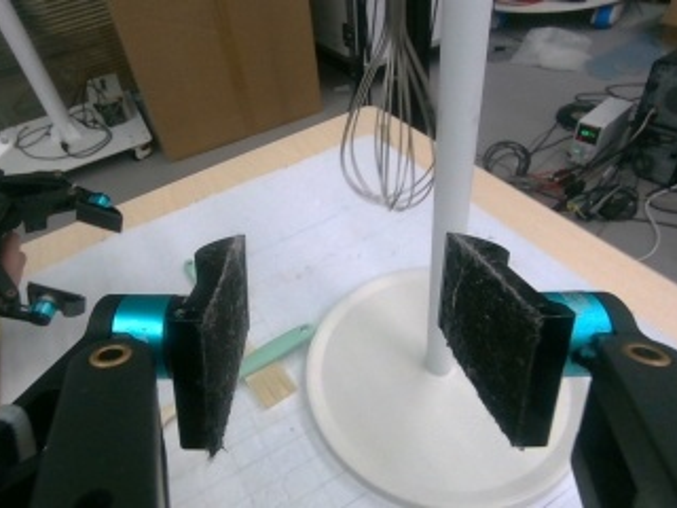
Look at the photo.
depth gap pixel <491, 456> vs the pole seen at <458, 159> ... 0.081 m
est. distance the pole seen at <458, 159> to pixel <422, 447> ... 0.198 m
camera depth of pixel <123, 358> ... 0.065 m
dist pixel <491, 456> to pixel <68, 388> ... 0.308 m
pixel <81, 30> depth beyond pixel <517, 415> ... 1.954 m
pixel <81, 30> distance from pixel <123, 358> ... 2.523 m
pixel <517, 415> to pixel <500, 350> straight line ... 0.011 m
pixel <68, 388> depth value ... 0.058 m
